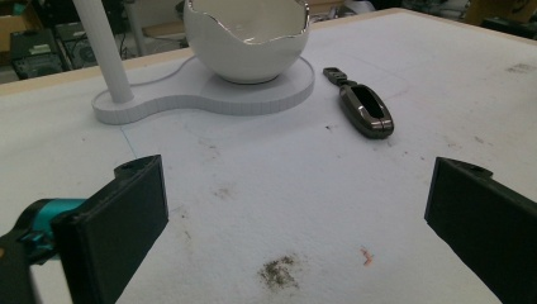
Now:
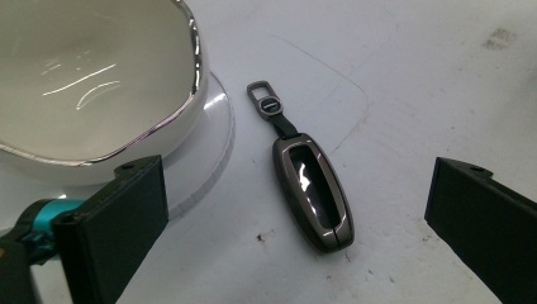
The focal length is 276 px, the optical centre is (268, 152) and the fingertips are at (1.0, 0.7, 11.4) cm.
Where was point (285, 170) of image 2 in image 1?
[348, 95]
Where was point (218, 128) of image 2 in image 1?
[303, 78]
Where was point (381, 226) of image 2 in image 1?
[415, 135]
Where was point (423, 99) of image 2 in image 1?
[452, 88]
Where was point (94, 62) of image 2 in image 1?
[244, 34]
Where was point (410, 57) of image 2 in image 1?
[444, 70]
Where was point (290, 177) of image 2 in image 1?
[351, 97]
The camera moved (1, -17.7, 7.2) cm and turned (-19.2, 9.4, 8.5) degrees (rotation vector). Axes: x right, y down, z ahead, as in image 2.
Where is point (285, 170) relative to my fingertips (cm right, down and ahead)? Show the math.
In image 1: (348, 95)
Lens distortion: small
Corrected for the turn = (348, 95) rotated by (19.2, -9.4, -8.5) degrees = (291, -19)
Disparity in y = -19 − 170 = -189 px
Pixels from centre = -19 − 152 = -171 px
Depth = (focal length × move down − pixels from centre × move ahead) / disparity = (276 × (-17.7) − (-171) × 7.2) / (-189) = (-4885.2 − (-1231.2)) / (-189) = -3654 / (-189) = 19.3 cm
Right of the camera = (x − centre x) × depth / focal length = (285 − 268) × 19.3 / 276 = 1.2 cm
Down from the camera = (y − centre y) × depth / focal length = (170 − 152) × 19.3 / 276 = 1.3 cm
From the fingertips = (right, down, depth) − fingertips = (1.2, 1.3, 19.3) − (1.0, 0.7, 11.4) = (0.2, 0.6, 7.9) cm
Between the fingers? no
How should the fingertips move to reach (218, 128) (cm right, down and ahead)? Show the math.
In image 1: (303, 78)
Lens distortion: small
Corrected for the turn = (303, 78) rotated by (19.2, -9.4, -8.5) degrees = (238, -37)
Disparity in y = -37 − 128 = -165 px
Pixels from centre = -37 − 152 = -189 px
Depth = (focal length × move down − pixels from centre × move ahead) / disparity = (276 × (-17.7) − (-189) × 7.2) / (-165) = (-4885.2 − (-1360.8)) / (-165) = -3524.4 / (-165) = 21.4 cm
Right of the camera = (x − centre x) × depth / focal length = (218 − 268) × 21.4 / 276 = -3.9 cm
Down from the camera = (y − centre y) × depth / focal length = (128 − 152) × 21.4 / 276 = -1.9 cm
From the fingertips = (right, down, depth) − fingertips = (-3.9, -1.9, 21.4) − (1.0, 0.7, 11.4) = (-4.9, -2.6, 10.0) cm
Between the fingers? no
